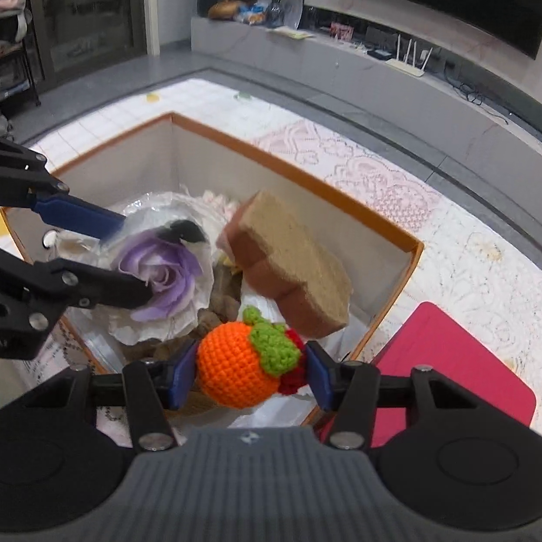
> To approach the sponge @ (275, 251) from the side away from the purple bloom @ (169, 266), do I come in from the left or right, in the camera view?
right
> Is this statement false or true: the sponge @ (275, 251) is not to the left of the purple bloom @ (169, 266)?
true
